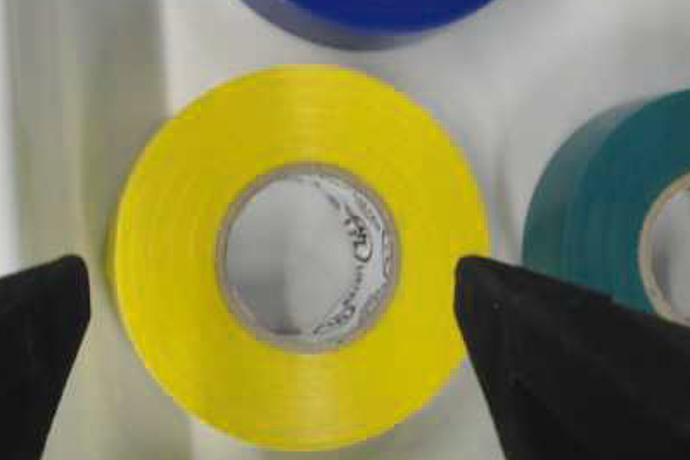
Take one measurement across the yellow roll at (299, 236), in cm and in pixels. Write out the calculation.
Physical span ≈ 7.2 cm
Edge pixels: (252, 441), (338, 69)
Apparent span = √((338 - 252)² + (441 - 69)²) = 382 px
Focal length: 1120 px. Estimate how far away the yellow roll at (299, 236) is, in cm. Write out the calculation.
Depth = focal length × physical span / apparent span = 1120 × 7.2 / 382 = 21.1 cm
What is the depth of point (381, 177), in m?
0.217
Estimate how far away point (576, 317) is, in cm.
11.8
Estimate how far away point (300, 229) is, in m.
0.233
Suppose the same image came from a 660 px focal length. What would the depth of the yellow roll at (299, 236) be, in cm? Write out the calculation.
Depth = focal length × physical span / apparent span = 660 × 7.2 / 382 = 12.4 cm
